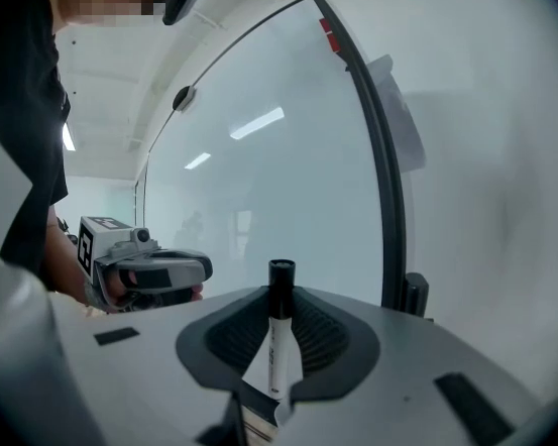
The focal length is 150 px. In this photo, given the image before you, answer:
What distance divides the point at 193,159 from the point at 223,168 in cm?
15.3

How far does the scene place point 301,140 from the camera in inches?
6.87

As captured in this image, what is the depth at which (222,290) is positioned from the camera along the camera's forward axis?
0.908 ft

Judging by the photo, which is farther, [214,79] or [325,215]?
[214,79]

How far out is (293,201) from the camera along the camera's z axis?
185 mm

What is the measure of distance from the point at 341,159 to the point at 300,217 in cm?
8.1

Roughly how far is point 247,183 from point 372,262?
7.80 inches

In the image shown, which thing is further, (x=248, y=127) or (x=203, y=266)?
(x=248, y=127)

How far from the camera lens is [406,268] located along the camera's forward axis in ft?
0.38

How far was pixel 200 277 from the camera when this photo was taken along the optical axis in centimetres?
13.9

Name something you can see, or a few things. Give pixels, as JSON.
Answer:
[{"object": "whiteboard marker", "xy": [276, 343]}]

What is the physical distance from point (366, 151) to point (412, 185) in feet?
0.18

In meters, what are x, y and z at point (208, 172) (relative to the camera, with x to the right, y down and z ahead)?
(-0.151, -0.107, 0.296)

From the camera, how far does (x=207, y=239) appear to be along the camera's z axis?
0.30 metres

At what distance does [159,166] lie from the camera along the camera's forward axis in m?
0.56

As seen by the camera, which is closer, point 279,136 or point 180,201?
point 279,136

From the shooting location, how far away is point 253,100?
219 millimetres

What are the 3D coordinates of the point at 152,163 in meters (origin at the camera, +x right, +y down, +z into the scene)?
(-0.707, -0.319, 0.670)
